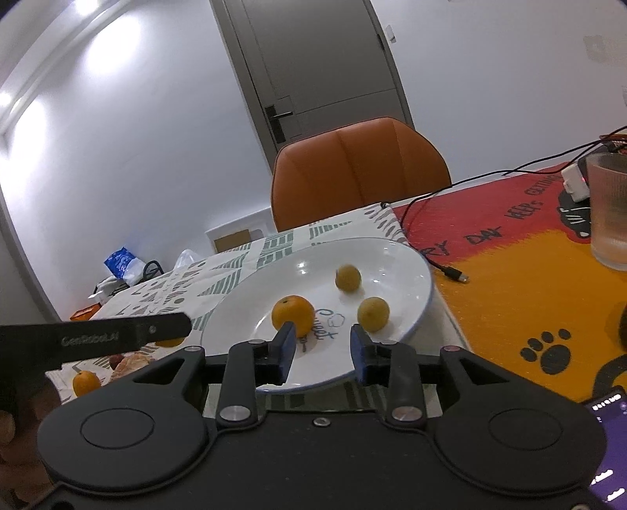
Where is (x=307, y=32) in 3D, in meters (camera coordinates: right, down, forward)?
(-0.088, -1.321, 1.329)

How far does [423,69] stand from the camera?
1.126 metres

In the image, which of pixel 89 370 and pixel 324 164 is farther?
pixel 324 164

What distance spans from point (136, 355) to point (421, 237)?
0.397m

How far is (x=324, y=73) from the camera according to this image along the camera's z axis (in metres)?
1.441

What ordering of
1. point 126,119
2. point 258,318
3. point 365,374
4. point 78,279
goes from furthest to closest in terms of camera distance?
point 78,279, point 126,119, point 258,318, point 365,374

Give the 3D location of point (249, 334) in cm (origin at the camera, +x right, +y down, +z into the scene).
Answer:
(-7.1, 7.4, 27.5)

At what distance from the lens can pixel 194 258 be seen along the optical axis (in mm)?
1702

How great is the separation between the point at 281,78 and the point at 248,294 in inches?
61.97

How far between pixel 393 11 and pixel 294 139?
0.942m

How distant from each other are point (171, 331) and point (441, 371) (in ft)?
0.498

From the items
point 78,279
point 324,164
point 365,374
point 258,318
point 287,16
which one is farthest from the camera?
point 78,279

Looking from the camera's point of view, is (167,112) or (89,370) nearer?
(89,370)

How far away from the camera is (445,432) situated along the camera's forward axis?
0.048m

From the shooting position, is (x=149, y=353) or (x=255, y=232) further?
(x=255, y=232)

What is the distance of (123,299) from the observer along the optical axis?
1.799 feet

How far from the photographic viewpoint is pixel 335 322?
260mm

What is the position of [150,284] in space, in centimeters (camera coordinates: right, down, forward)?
(-37.6, 5.5, 56.2)

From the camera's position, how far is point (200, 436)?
0.046 meters

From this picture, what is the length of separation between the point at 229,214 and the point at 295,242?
1.419m

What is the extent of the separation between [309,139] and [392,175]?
0.258 meters

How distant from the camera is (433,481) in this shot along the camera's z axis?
0.037 meters

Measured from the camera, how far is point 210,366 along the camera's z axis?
0.277ft
